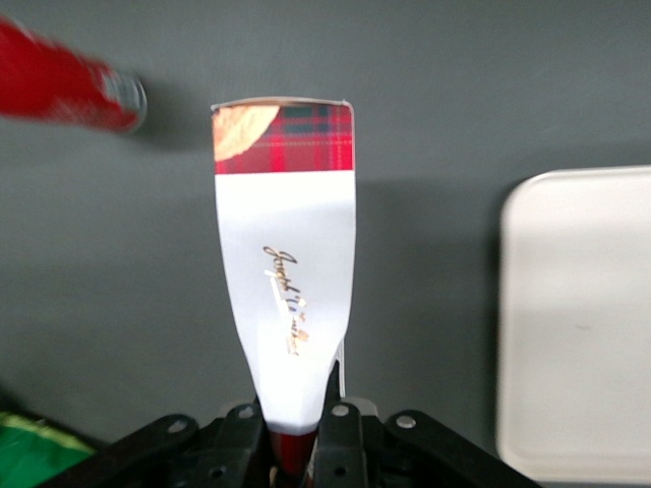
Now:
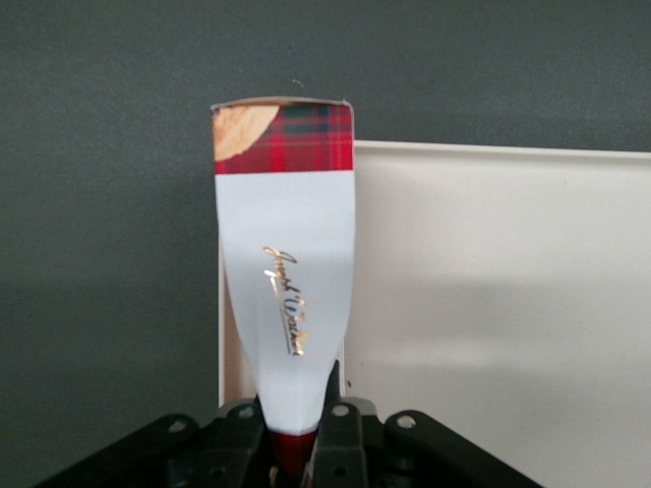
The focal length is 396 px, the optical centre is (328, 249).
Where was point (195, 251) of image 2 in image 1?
[500, 243]
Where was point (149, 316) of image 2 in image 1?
[467, 289]
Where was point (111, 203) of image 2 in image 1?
[441, 214]
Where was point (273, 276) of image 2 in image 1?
moved
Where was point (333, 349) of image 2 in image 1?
moved
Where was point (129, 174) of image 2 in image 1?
[454, 193]
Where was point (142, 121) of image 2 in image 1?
[463, 155]
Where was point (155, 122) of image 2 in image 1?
[472, 155]
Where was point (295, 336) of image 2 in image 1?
moved
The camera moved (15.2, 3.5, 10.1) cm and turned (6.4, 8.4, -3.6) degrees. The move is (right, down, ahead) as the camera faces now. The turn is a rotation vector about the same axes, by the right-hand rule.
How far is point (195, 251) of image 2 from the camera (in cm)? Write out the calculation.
Match in image 1: (500, 243)
Lens distortion: small
Without the rotation = (500, 243) rotated by (-6.4, -8.4, 3.6) degrees = (434, 295)
Parallax in x = 434 - 195 = 239 px
Pixels from centre = 434 - 328 = 106 px
Depth = (focal length · move right - pixels from centre · move ahead) / parallax = (396 · 15.2 - 106 · 10.1) / 239 = (6019.2 - 1070.6) / 239 = 4948.6 / 239 = 20.7 cm
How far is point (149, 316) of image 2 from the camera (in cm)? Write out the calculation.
Match in image 1: (467, 289)
Lens distortion: small
Without the rotation = (467, 289) rotated by (-6.4, -8.4, 3.6) degrees = (402, 339)
Parallax in x = 402 - 149 = 253 px
Pixels from centre = 402 - 328 = 74 px
Depth = (focal length · move right - pixels from centre · move ahead) / parallax = (396 · 15.2 - 74 · 10.1) / 253 = (6019.2 - 747.4) / 253 = 5271.8 / 253 = 20.8 cm
